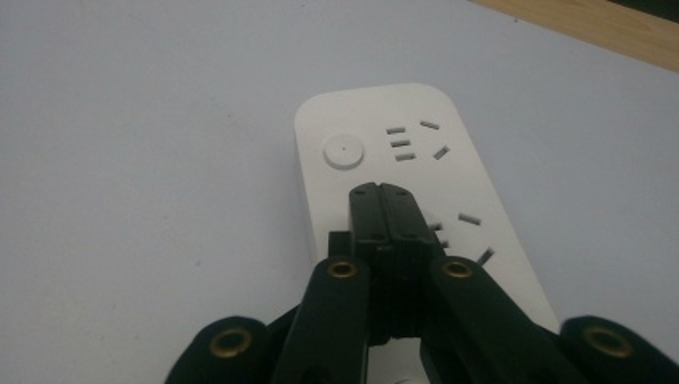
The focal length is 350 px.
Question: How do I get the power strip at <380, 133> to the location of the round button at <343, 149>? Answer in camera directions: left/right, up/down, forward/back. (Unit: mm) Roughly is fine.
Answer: left by 14, then down by 7, then back by 6

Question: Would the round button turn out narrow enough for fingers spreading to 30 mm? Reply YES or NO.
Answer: YES

